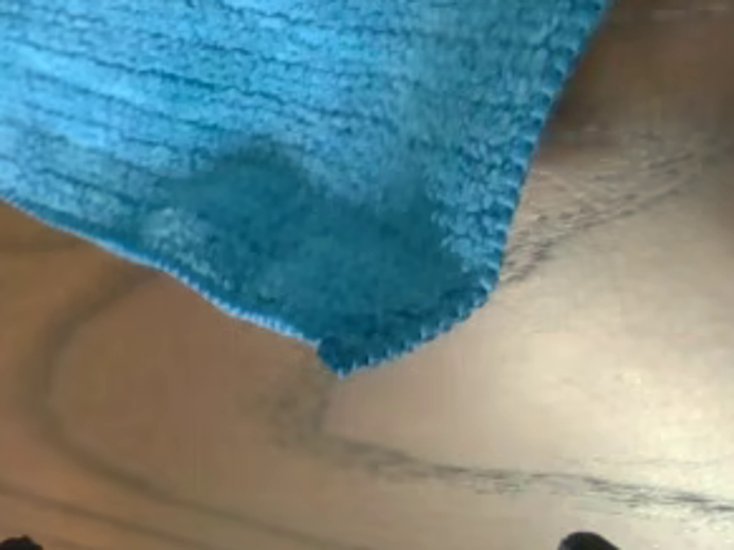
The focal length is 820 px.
**Camera distance of the spot at pixel 351,132?**
5.4 inches.

**Roughly how far is the spot at pixel 538,81 from the spot at pixel 351,132 in the actual scene?**
1.6 inches.

**Depth of the spot at pixel 672,64 from the viewer?**
4.7 inches.

**From the camera's point of view, is the spot at pixel 689,447 more than 3 inches away? (yes/no)**
Yes.

**Is the spot at pixel 409,230 nearer to the point the photo was taken from than the spot at pixel 192,364? (yes/no)**
Yes.

**What's the distance from my viewpoint to the spot at pixel 538,81?**
4.1 inches.

